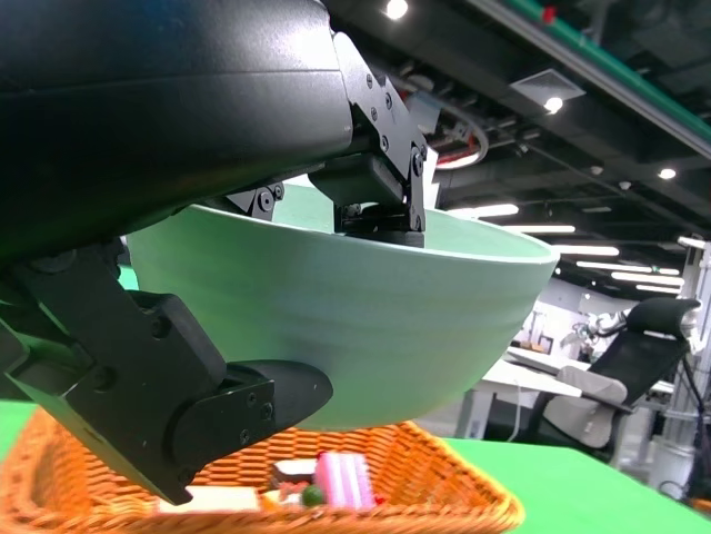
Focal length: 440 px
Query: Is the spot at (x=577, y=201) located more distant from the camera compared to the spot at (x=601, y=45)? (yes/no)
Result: yes
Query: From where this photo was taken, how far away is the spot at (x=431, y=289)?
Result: roughly 0.10 metres
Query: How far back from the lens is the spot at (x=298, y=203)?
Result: roughly 0.22 metres
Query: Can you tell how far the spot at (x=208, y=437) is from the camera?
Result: roughly 0.07 metres
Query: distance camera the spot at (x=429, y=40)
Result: roughly 3.48 metres
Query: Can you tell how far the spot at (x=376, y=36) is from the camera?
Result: roughly 3.65 metres
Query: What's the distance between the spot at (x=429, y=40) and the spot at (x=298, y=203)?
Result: roughly 3.77 metres
